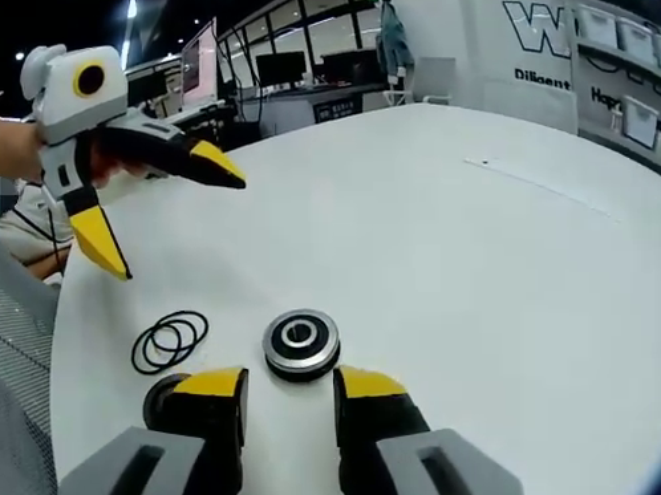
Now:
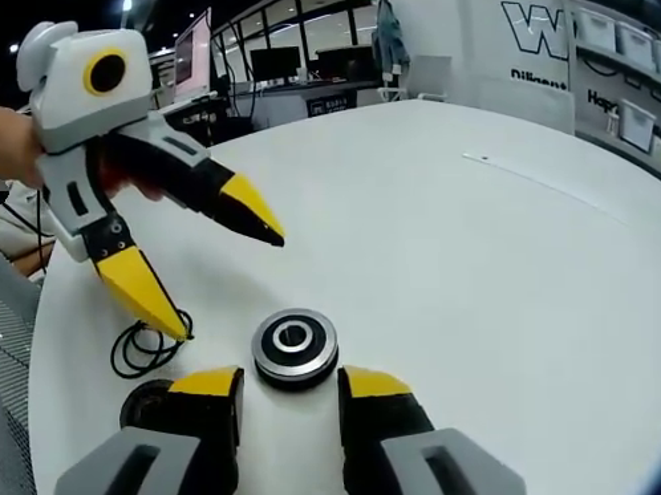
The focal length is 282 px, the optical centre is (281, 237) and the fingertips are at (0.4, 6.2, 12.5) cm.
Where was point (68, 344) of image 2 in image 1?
[88, 342]
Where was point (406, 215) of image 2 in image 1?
[406, 221]
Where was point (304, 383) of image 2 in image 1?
[309, 374]
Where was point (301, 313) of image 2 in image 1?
[307, 313]
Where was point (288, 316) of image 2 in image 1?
[295, 316]
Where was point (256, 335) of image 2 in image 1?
[267, 332]
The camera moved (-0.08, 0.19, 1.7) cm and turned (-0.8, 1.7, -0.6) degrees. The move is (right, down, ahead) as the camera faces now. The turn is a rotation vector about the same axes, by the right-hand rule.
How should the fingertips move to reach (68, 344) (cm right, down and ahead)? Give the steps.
Same point in image 1: (88, 342)
Lens distortion: too large to triangulate
Depth ≈ 16.2 cm
Right of the camera ≈ -16.7 cm
Down from the camera ≈ 8.4 cm
Offset = (right, down, depth) - fingertips = (-16.7, 8.4, 16.2) - (0.4, 6.2, 12.5) = (-17.1, 2.2, 3.7) cm
Between the fingers? no
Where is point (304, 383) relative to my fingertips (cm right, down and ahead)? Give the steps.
Same point in image 1: (309, 374)
Lens distortion: noticeable, but triangulation still works here
Without the rotation = (309, 374) rotated by (0.8, -1.7, 0.6) degrees = (299, 369)
Shift in y = 369 - 383 = -14 px
Pixels from centre = 369 - 237 = 132 px
Depth = (focal length * move down - pixels from centre * move ahead) / shift = (282 * 0.19 - 132 * 1.7) / (-14) = (53.58 - 224.4) / (-14) = -170.82 / (-14) = 12.2 cm
Right of the camera ≈ 1.1 cm
Down from the camera ≈ 7.0 cm
Offset = (right, down, depth) - fingertips = (1.1, 7.0, 12.2) - (0.4, 6.2, 12.5) = (0.7, 0.8, -0.3) cm
Between the fingers? yes
